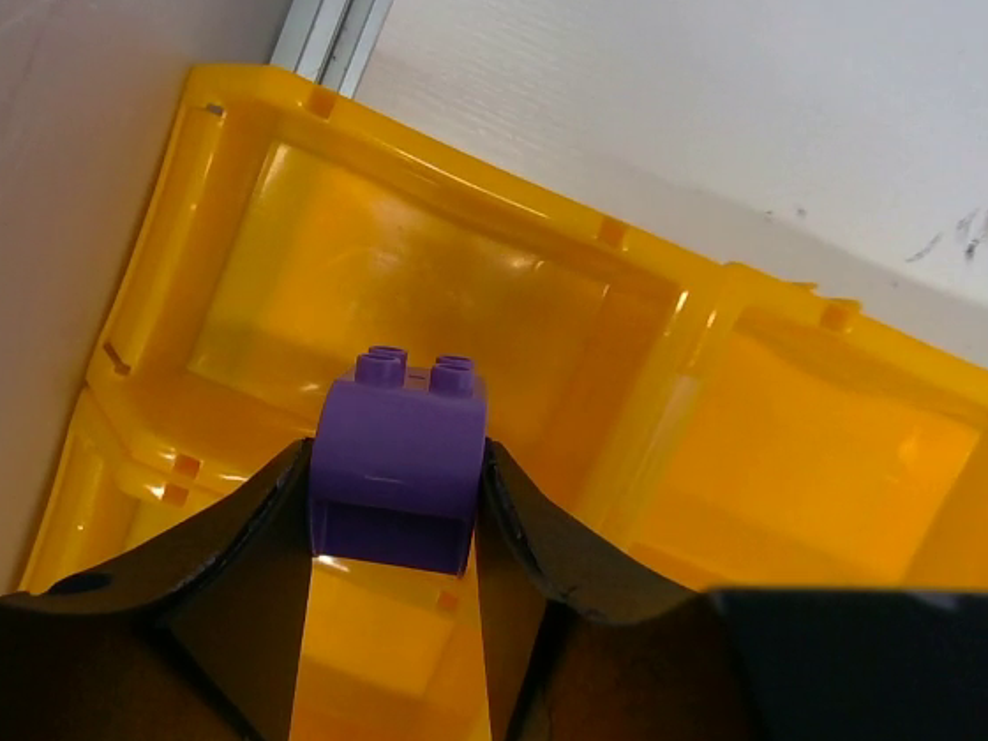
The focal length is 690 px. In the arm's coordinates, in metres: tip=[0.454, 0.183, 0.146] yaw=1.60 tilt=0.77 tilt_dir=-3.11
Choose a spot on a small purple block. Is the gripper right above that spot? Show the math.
Small purple block: pixel (399, 436)
Going straight down, the gripper lands at: (395, 453)
Error right in the picture ≈ 0.001 m
Error up in the picture ≈ 0.007 m
Picture right, in the arm's axes = (cos(yaw), sin(yaw)) = (cos(1.60), sin(1.60)) = (-0.029, 1.000)
Picture up, in the arm's axes = (-sin(yaw), cos(yaw)) = (-1.000, -0.029)
Move = error right × picture right + error up × picture up = 0.001 × (-0.029, 1.000) + 0.007 × (-1.000, -0.029) = (-0.007, 0.001) m
New position = tip + move = (0.454, 0.183) + (-0.007, 0.001) = (0.447, 0.184) m
Distance to move = √((-0.007)² + 0.001²) = 0.007 m
Lined up (within 0.02 m)? 0.007 < 0.02, so yes
